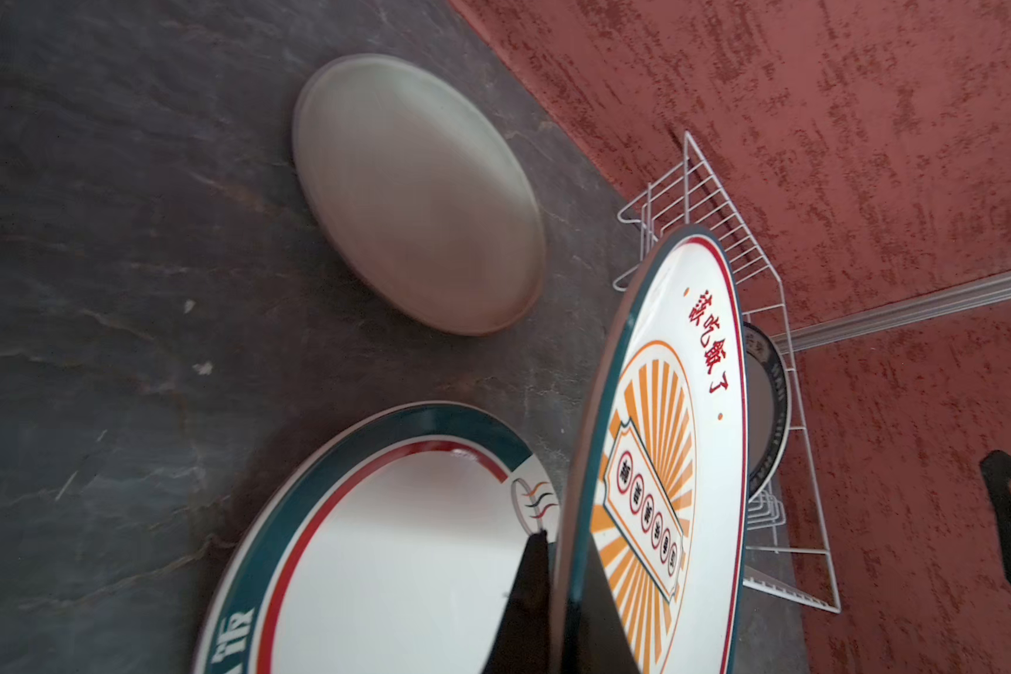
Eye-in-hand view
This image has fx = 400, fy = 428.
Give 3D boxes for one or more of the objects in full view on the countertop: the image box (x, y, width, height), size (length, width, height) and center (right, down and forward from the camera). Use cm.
1. plain beige plate: [292, 55, 254, 280]; [19.8, 18.5, 2.3]; [-5.0, -9.9, 31.4] cm

